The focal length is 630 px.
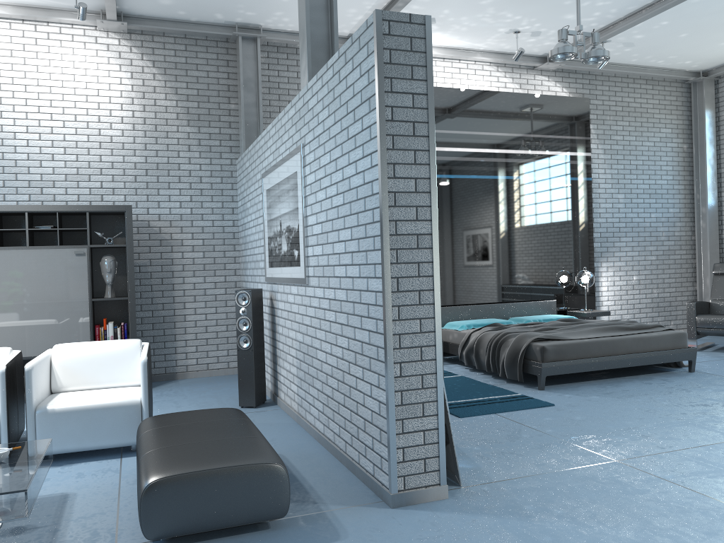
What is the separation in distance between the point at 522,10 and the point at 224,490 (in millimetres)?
6168

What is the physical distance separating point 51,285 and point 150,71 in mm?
2629

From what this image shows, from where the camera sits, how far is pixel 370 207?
3.29 m

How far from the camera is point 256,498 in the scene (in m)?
2.88

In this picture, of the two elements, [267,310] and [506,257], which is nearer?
[267,310]

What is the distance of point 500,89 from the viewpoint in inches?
339

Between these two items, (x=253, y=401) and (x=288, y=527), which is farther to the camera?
(x=253, y=401)

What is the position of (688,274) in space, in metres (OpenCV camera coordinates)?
(5.07, 0.05, 9.74)

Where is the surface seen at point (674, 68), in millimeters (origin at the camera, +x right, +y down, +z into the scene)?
(4661, -3018, 9341)

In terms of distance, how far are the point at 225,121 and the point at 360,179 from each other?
4.39 m

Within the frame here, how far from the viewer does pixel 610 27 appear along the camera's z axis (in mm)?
7512

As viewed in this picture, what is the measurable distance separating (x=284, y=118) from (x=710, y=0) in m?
5.11

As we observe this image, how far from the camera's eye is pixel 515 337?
6.28 m

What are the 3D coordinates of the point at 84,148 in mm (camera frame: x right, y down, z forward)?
(-3008, -1330, 6797)

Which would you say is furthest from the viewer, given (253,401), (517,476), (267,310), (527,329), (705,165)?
(705,165)

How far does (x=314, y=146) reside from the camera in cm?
424

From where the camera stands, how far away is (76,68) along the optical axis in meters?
6.77

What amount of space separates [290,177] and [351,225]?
141cm

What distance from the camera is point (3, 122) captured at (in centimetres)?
654

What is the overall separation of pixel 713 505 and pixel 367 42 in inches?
113

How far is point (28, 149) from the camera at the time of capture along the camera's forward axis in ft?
21.7

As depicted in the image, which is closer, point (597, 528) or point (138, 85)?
point (597, 528)

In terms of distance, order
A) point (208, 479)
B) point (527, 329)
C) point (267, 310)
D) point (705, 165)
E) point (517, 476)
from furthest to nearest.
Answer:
point (705, 165), point (527, 329), point (267, 310), point (517, 476), point (208, 479)
